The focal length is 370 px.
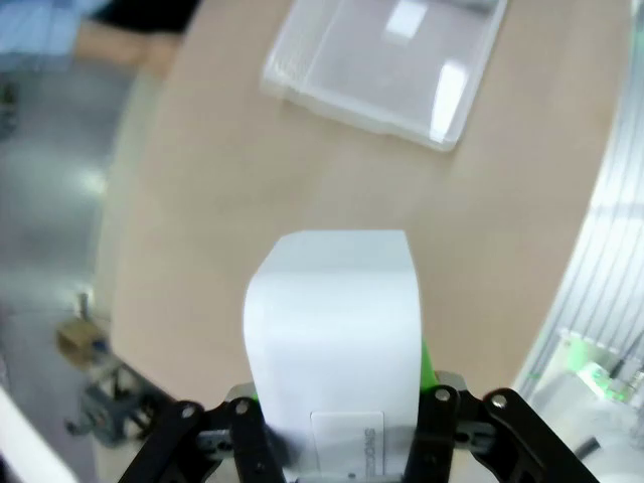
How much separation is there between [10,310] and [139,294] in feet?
4.02

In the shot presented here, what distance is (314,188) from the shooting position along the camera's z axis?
1.248ft

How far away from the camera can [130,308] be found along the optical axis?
1.592ft

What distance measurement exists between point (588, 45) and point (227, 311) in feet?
1.73

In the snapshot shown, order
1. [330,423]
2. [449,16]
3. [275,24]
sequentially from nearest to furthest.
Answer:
1. [330,423]
2. [449,16]
3. [275,24]

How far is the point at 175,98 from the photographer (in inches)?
16.06

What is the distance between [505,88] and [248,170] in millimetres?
290

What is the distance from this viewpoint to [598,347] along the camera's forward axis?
0.44 meters

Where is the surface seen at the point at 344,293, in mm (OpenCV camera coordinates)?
(6, 12, 95)

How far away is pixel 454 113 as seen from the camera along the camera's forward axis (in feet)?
1.08

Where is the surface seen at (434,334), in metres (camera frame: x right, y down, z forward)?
(0.121, 0.095, 0.374)

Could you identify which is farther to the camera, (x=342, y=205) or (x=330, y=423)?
(x=342, y=205)

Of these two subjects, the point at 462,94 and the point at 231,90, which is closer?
the point at 462,94

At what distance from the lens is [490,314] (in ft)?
1.16

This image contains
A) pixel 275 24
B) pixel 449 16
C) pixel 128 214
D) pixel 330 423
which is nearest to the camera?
pixel 330 423

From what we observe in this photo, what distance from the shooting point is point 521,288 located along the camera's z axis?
1.118 ft

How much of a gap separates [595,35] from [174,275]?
588 millimetres

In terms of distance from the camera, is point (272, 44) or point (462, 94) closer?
point (462, 94)

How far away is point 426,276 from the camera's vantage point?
366 mm

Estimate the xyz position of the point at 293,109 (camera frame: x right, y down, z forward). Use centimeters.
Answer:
(-3.1, -14.8, 37.2)

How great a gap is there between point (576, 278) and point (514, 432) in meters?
0.47

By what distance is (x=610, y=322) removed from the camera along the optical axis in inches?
17.09

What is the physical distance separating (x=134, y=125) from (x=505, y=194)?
0.46 m
